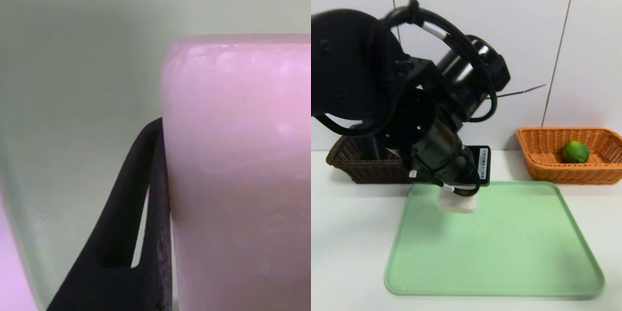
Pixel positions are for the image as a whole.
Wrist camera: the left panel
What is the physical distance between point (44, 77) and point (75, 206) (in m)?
0.078

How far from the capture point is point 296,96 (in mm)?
98

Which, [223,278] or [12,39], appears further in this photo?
[12,39]

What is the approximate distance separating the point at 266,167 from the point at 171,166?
25 mm

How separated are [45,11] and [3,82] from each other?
0.048 metres

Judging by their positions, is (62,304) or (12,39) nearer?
(62,304)

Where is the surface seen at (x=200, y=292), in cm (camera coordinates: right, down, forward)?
(1.3, 3.7, 12.1)

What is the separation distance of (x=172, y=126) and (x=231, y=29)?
0.170m

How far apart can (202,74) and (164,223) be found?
3.6 cm

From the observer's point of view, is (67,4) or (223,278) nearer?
(223,278)

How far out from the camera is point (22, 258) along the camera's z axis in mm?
289

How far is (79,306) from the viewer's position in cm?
8.0

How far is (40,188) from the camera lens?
28.1 centimetres

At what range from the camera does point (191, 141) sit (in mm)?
109

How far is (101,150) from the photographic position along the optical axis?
276 millimetres

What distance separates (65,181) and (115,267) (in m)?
0.196

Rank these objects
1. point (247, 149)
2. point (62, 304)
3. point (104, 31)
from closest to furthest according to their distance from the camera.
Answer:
point (62, 304) < point (247, 149) < point (104, 31)

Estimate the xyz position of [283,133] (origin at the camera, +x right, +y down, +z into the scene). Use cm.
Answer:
(3.0, -0.5, 10.1)

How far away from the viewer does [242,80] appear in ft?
0.331

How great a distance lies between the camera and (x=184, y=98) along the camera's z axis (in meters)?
0.107

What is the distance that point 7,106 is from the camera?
277 millimetres

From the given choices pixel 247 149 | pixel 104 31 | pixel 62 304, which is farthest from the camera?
pixel 104 31

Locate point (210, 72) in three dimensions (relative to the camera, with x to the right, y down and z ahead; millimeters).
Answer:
(13, -19, 103)
